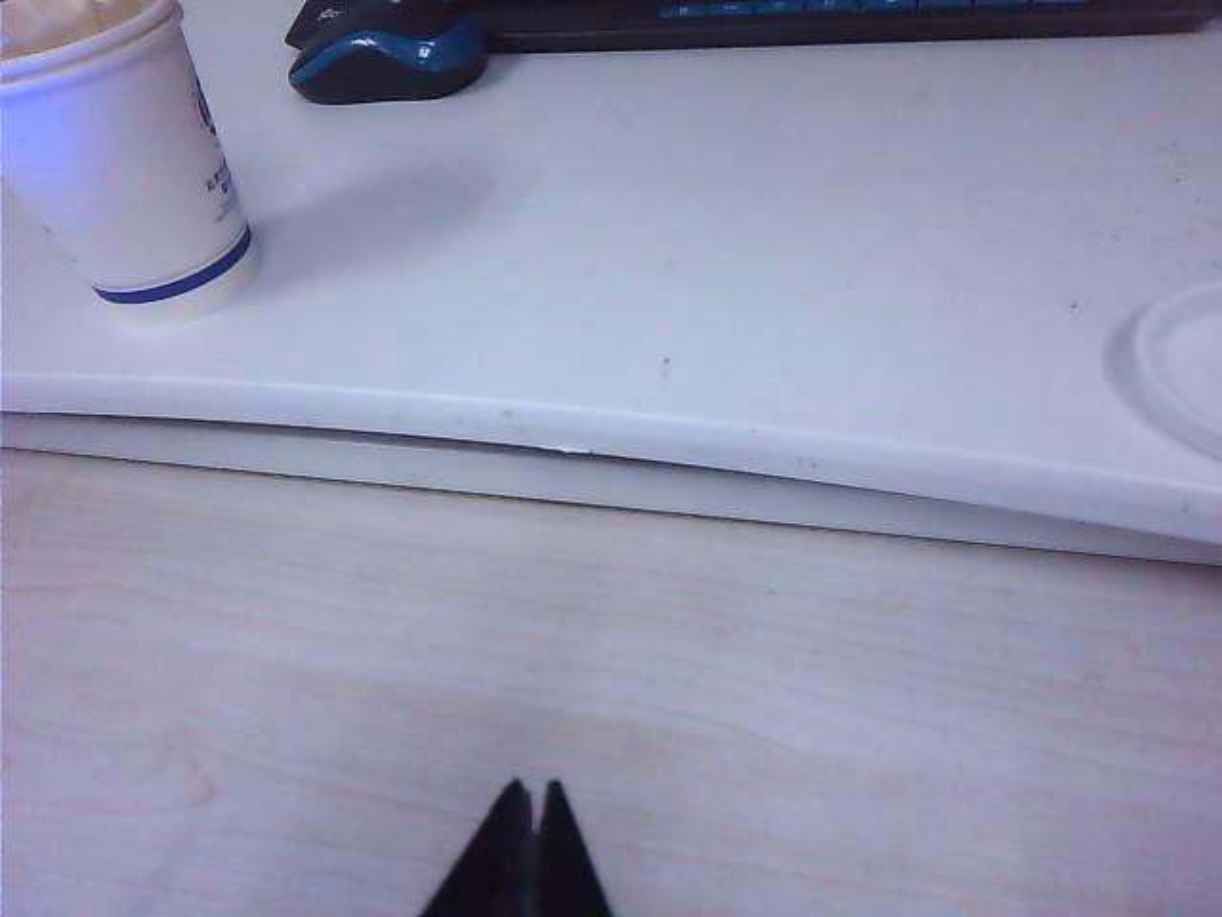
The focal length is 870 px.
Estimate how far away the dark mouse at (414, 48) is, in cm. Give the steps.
True size ≈ 8.8 cm
Endpoints: (301, 55), (486, 44)
Apparent size = √((486 - 301)² + (55 - 44)²) = 185 px
Distance = focal length × true size / apparent size = 870 × 8.8 / 185 = 41.4 cm
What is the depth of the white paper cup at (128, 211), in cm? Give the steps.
True size ≈ 8.6 cm
Endpoints: (76, 43), (161, 313)
Apparent size = √((161 - 76)² + (313 - 43)²) = 283 px
Distance = focal length × true size / apparent size = 870 × 8.6 / 283 = 26.4 cm
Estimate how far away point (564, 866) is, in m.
0.08
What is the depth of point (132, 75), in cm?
24.5
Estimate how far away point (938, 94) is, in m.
0.34
